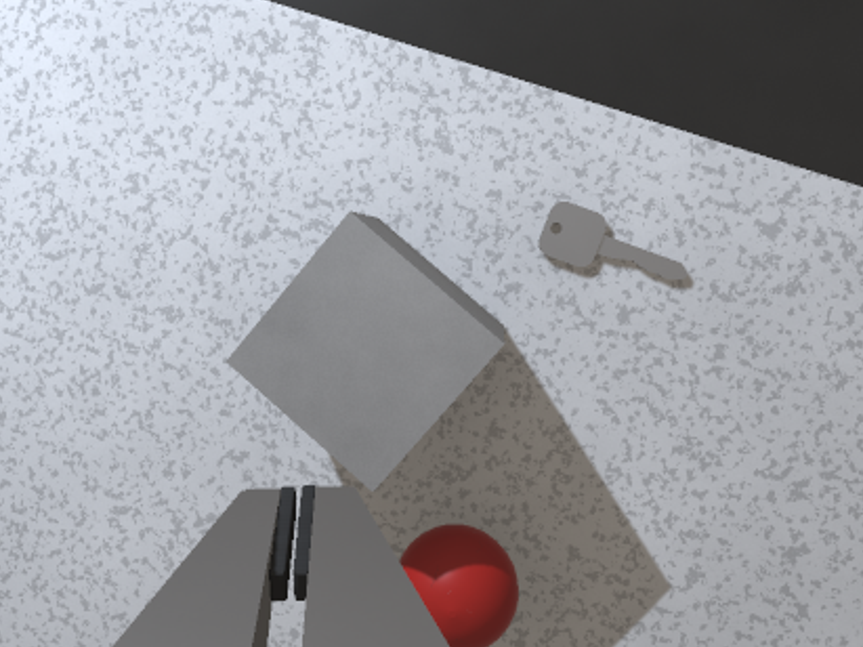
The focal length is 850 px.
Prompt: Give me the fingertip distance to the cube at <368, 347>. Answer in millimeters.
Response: around 108 mm

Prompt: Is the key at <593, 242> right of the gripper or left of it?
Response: right

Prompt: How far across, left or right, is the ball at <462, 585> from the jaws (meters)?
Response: right by 0.046 m

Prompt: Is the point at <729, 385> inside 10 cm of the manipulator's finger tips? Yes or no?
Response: no

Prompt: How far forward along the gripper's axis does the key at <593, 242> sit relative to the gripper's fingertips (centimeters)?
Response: around 15.5 cm

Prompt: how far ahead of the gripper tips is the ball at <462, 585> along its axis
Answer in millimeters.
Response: around 105 mm

